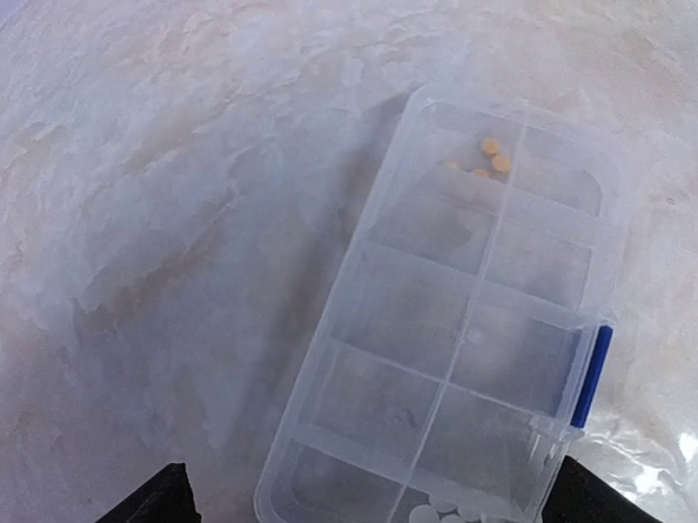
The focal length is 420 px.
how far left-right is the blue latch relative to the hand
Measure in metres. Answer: right by 0.063
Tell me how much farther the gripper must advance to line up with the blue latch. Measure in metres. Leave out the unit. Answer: 0.018
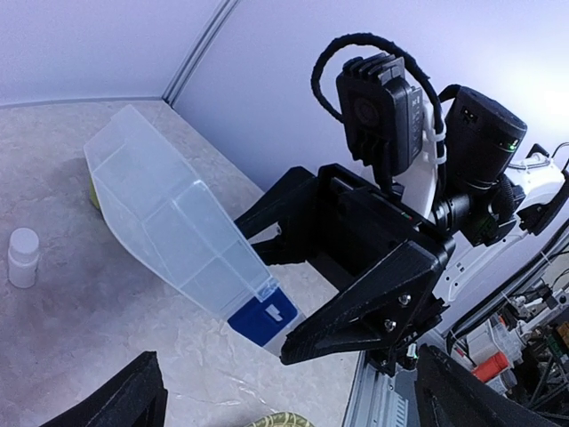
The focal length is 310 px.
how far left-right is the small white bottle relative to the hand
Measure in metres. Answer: left by 0.231
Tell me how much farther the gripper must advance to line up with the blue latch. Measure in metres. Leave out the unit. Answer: 0.013
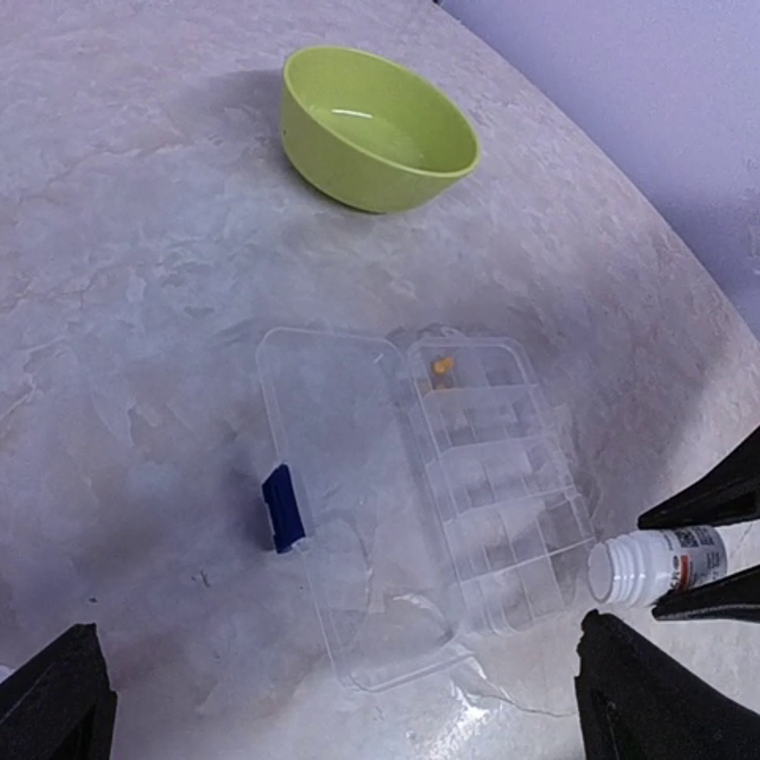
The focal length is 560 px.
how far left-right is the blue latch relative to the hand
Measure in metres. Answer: left by 0.018
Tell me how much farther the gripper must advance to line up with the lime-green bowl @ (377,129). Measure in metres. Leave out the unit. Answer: 0.288
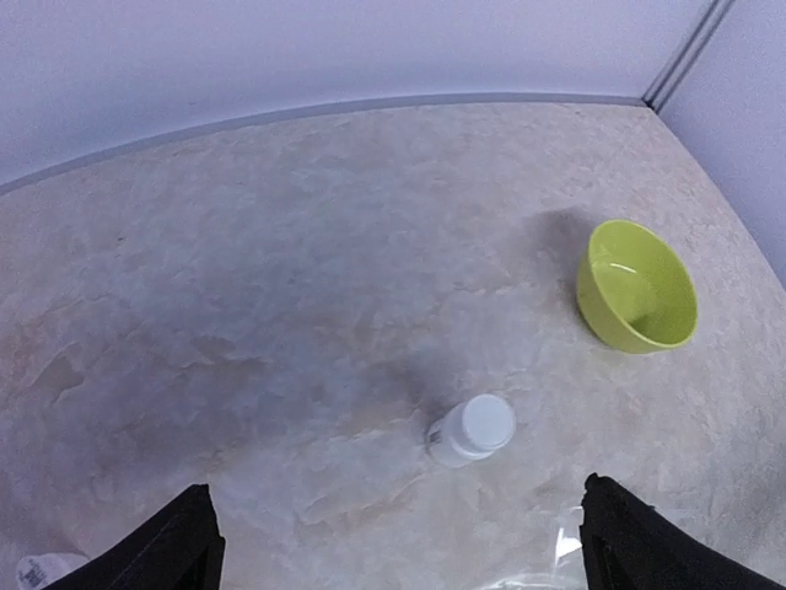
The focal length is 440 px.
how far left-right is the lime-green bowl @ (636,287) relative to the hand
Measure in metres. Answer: right by 0.208
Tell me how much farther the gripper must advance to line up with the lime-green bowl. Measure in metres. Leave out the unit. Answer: 0.240
